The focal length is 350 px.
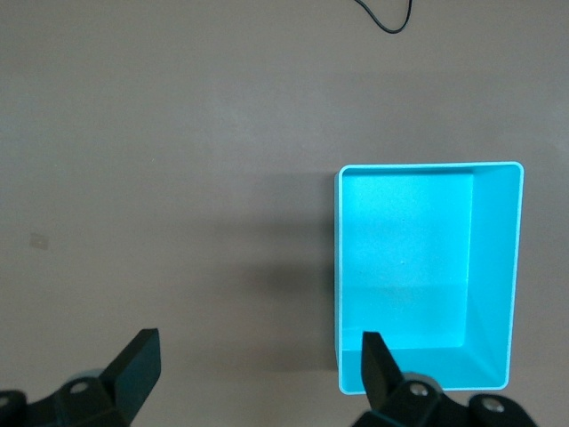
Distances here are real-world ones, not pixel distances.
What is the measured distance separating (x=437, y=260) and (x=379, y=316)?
133 mm

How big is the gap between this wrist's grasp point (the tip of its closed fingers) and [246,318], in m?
0.42

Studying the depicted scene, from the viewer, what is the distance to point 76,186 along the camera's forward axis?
0.54m

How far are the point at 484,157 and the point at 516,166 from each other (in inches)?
4.07

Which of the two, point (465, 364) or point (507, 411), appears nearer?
point (507, 411)

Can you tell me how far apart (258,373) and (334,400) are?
0.14 metres

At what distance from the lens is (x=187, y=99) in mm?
524

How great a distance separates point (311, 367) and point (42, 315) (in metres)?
0.46

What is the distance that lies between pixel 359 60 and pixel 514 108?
9.99 inches

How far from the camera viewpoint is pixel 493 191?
0.49m

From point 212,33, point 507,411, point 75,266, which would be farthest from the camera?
point 75,266

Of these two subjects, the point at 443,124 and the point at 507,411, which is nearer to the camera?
the point at 507,411

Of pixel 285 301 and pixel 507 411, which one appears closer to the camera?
pixel 507 411

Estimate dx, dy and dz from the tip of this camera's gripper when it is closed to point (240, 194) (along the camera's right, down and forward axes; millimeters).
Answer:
(-62, -92, 379)

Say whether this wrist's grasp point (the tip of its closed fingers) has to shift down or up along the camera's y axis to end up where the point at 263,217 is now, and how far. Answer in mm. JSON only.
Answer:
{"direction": "up", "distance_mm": 56}

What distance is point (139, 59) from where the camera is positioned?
0.52 meters

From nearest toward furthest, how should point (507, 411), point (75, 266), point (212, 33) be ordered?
point (507, 411) → point (212, 33) → point (75, 266)

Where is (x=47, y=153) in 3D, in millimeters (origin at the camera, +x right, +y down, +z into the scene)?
(-373, -96, 531)

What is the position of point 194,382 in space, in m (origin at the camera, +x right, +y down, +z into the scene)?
(-0.156, 0.283, 0.579)

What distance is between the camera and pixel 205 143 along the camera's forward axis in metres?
0.53

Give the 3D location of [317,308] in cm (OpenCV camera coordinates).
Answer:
(5.1, 15.3, 56.6)

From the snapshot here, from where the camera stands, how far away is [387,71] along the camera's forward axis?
1.717 ft

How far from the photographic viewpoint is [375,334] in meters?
0.14

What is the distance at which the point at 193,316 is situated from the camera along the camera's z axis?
0.56m

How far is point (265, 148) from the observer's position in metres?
0.54

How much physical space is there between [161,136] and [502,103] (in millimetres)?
533

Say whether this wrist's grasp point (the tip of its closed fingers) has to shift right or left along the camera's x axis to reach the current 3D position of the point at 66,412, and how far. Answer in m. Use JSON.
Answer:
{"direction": "left", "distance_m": 0.051}
